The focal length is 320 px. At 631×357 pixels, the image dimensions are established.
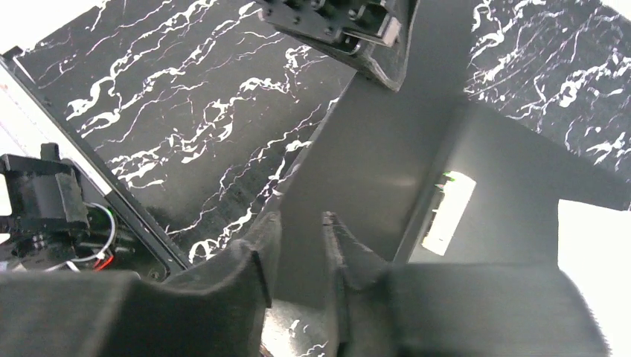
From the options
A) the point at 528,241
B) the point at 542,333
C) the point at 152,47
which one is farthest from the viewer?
the point at 152,47

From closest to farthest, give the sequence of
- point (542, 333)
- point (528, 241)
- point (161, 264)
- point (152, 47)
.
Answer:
point (542, 333) → point (161, 264) → point (528, 241) → point (152, 47)

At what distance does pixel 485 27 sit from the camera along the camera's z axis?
47.8 centimetres

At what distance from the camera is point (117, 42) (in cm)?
44.3

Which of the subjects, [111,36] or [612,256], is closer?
[612,256]

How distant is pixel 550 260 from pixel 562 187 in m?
0.10

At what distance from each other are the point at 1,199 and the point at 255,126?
253mm

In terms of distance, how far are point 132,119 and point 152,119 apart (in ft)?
0.08

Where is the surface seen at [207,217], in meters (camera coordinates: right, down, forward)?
(-0.129, 0.043, 0.384)

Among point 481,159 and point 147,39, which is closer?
point 481,159

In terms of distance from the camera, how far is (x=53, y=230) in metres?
0.26

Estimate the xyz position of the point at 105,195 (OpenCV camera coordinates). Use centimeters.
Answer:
(-25.6, 1.6, 38.8)

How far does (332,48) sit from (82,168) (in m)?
0.39

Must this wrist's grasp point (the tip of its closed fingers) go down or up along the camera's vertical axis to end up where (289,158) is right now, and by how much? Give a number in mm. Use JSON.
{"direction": "up", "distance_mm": 48}

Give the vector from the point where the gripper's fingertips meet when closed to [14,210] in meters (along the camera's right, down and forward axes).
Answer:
(-0.214, 0.003, 0.086)

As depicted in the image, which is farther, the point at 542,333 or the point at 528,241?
the point at 528,241

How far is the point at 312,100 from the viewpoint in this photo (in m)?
0.43

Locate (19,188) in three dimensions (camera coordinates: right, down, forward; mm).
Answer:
(-226, 5, 244)

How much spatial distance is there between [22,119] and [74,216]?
0.24 metres

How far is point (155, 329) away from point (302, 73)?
0.43 m

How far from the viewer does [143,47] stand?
44.3 cm

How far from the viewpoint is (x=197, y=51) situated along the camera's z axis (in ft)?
1.46

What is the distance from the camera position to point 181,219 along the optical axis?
0.38 m

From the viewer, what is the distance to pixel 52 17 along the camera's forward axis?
17.68 inches

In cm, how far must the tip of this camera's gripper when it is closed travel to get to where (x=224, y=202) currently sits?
26.2

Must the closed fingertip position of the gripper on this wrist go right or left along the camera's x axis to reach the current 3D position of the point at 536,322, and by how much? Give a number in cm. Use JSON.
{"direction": "right", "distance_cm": 2.8}

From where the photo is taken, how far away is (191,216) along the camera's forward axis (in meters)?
0.38
